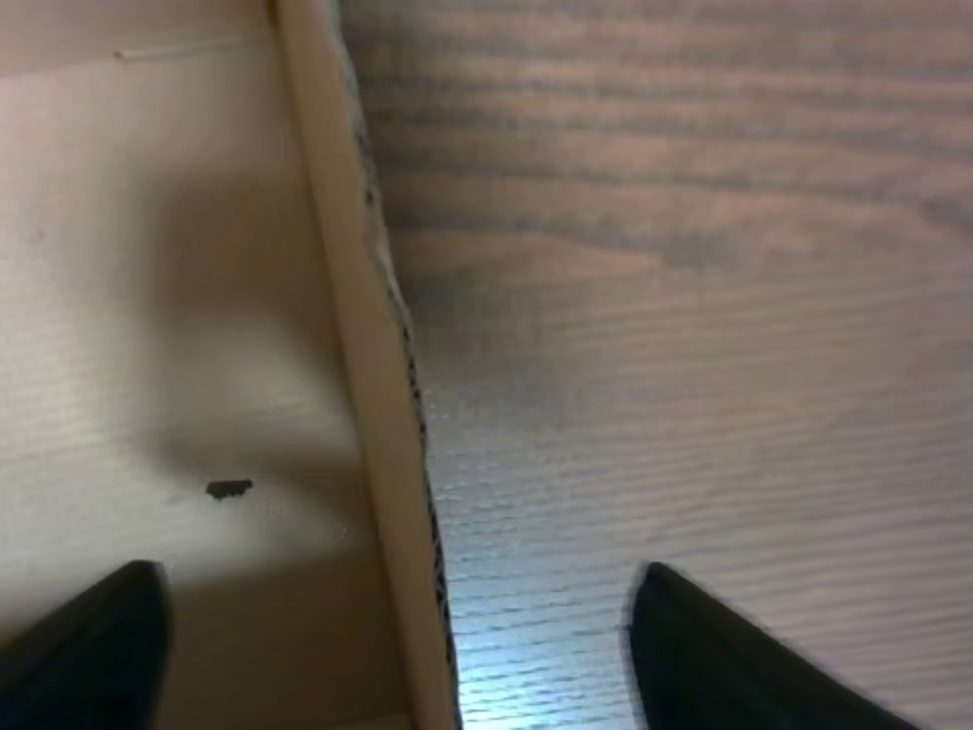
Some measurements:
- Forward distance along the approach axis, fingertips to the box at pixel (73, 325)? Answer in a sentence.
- To be level with the box at pixel (73, 325), the gripper must still advance 87 millimetres.
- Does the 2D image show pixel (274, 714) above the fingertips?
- No.
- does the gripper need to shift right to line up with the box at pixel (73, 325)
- no
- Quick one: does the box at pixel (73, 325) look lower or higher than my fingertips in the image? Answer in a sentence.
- The box at pixel (73, 325) is higher in the image.
